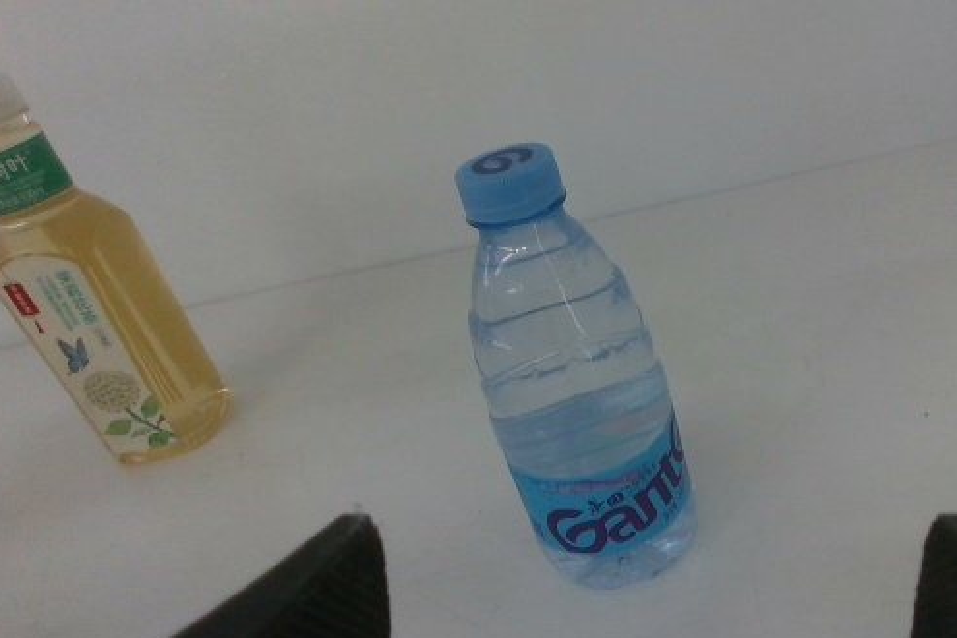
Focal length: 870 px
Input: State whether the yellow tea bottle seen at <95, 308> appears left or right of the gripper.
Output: For the yellow tea bottle seen at <95, 308>, it's left.
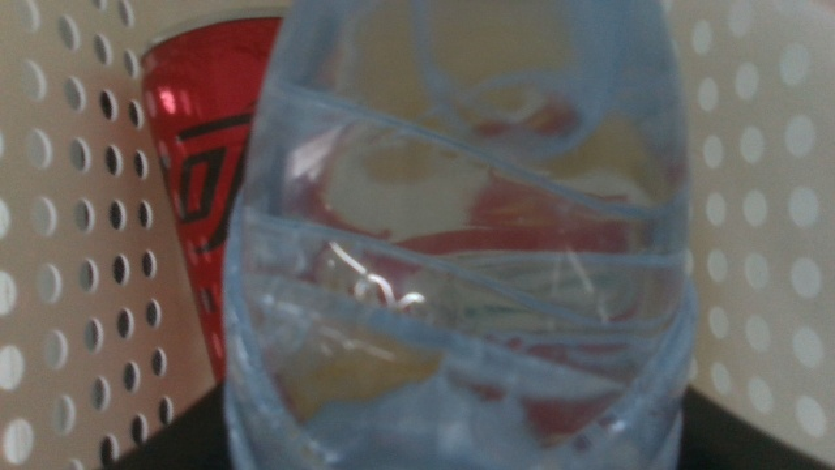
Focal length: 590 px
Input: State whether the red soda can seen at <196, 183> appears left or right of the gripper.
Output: For the red soda can seen at <196, 183>, it's left.
